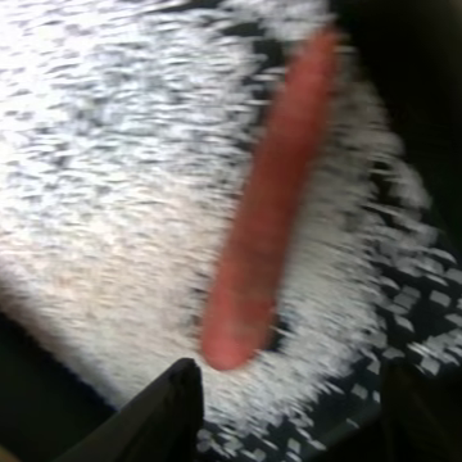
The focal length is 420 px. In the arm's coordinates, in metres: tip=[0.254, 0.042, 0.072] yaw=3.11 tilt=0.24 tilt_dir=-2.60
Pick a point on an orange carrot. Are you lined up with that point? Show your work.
Orange carrot: at (240, 309)
Going straight down, the gripper lands at: (253, 277)
Gap right in the picture ≈ -0.005 m
Gap up in the picture ≈ -0.012 m
Picture right, in the arm's axes = (cos(yaw), sin(yaw)) = (cos(3.11), sin(3.11)) = (-1.000, 0.032)
Picture up, in the arm's axes = (-sin(yaw), cos(yaw)) = (-0.032, -1.000)
Move = gap right * picture right + gap up * picture up = -0.005 * (-1.000, 0.032) + (-0.012) * (-0.032, -1.000) = (0.005, 0.012) m
New position = tip + move = (0.254, 0.042) + (0.005, 0.012) = (0.259, 0.054) m
Distance to move = sqrt(0.005^2 + 0.012^2) = 0.013 m
Lined up (within 0.02 m)? 0.013 < 0.02, so yes
